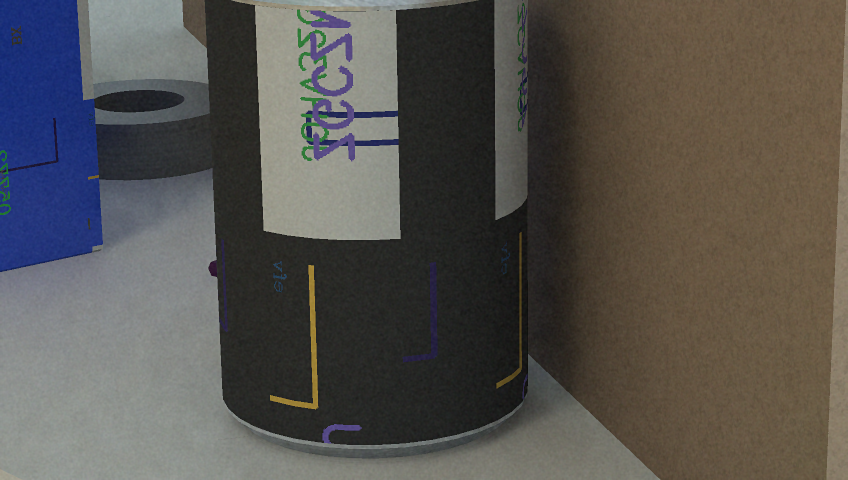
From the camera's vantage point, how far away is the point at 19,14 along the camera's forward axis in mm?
633

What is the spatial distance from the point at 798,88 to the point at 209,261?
0.913 feet

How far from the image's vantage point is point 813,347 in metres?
0.420

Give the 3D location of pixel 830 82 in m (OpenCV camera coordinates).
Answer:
(0.073, -0.028, 0.402)

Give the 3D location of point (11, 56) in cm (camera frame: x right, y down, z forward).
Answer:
(-11.7, -5.2, 63.5)

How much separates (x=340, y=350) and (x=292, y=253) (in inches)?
0.96

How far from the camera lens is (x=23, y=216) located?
0.649 meters

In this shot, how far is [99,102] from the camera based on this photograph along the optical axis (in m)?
0.775

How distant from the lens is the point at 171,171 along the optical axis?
0.744 metres

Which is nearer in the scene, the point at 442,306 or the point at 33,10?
the point at 442,306

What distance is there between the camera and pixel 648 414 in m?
0.503

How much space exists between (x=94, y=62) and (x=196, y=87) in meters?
0.139

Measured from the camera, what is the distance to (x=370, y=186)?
0.490 metres

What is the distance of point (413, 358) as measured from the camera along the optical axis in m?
0.504

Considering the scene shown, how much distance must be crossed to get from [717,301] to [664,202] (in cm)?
3.1

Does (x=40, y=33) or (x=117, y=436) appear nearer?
(x=117, y=436)

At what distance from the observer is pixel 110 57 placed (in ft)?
3.017

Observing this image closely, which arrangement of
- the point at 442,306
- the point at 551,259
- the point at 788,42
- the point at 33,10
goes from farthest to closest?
the point at 33,10 > the point at 551,259 > the point at 442,306 > the point at 788,42

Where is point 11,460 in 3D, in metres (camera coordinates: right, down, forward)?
(-0.095, 0.051, 0.516)

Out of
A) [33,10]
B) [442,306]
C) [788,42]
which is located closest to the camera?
[788,42]

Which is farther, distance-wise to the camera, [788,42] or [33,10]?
[33,10]

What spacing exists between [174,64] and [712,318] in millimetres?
479

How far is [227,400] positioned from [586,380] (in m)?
0.086
